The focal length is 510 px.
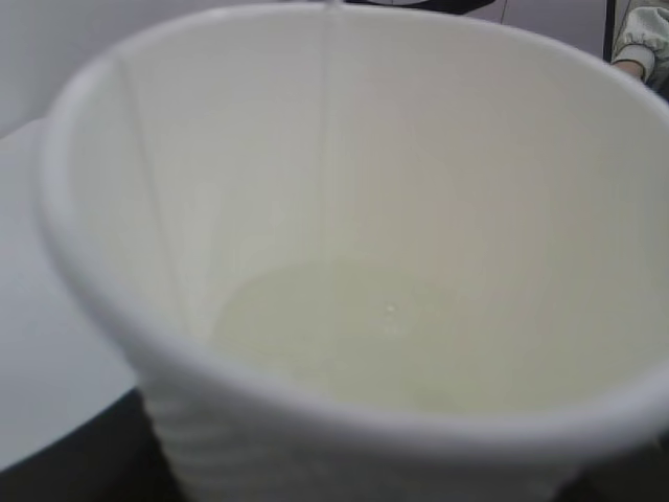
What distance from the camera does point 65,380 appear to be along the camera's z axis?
31.2 centimetres

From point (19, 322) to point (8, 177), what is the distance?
0.725ft

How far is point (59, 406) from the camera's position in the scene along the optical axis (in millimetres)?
297

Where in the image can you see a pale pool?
(345, 335)

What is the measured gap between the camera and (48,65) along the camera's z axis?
58.5 cm

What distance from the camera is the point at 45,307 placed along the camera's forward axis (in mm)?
361

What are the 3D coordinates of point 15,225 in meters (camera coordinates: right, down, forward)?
(-0.271, -0.007, 0.441)

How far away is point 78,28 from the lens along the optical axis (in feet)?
1.912

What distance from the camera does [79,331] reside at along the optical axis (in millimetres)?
345

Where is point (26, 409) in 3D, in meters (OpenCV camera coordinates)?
(-0.175, 0.100, 0.295)

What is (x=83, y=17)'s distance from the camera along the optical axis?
1.905ft

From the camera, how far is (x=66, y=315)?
14.03 inches
